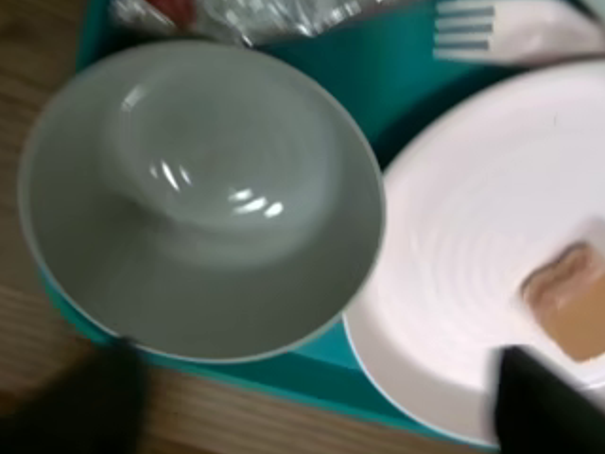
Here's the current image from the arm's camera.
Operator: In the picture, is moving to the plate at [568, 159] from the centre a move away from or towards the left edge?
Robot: Away from.
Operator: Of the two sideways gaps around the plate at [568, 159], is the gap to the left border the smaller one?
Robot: No.
